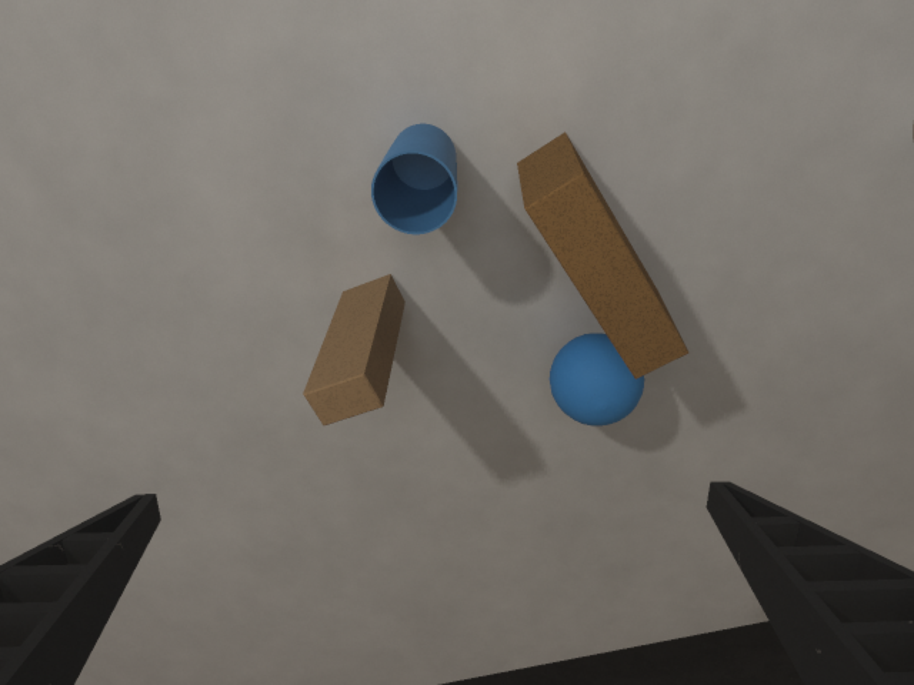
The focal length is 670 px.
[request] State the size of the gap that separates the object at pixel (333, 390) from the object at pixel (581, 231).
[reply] 9.9 centimetres
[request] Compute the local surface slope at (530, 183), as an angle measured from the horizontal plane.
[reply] 90°
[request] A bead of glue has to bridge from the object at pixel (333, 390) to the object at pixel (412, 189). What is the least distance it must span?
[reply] 5.4 centimetres
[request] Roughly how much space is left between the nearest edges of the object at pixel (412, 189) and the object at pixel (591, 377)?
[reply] 11.7 centimetres
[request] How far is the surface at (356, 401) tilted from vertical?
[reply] 90°
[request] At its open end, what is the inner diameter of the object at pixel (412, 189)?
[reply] 3.8 centimetres
